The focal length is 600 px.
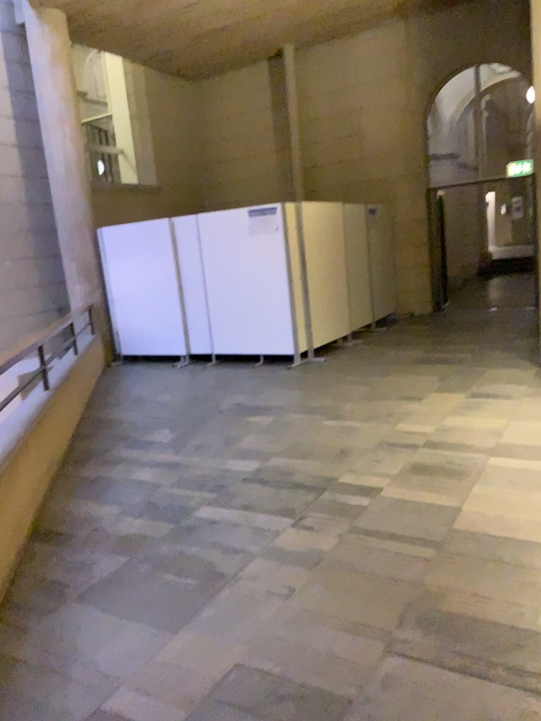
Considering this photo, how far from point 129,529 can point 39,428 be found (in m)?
1.11

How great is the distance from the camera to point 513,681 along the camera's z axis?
76.2 inches

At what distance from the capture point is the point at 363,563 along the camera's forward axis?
2717mm

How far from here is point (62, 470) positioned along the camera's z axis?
14.3ft

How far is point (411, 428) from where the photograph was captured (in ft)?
14.8

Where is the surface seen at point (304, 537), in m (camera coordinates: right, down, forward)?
(0.18, 0.93, 3.00)

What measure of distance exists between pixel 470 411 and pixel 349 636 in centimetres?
285

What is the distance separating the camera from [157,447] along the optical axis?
15.3 feet

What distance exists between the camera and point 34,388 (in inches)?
188

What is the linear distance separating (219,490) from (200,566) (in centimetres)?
92

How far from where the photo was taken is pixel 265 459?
419 centimetres

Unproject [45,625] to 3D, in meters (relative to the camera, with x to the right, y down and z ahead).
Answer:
(-0.92, 1.12, 2.46)

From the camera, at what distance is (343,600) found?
245 centimetres

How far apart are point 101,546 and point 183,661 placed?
1097 millimetres

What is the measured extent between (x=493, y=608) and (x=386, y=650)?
0.48 meters

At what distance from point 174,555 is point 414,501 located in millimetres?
1319

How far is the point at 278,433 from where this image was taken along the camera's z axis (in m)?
4.69

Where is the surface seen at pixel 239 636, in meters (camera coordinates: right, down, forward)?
(-0.11, 1.08, 2.28)
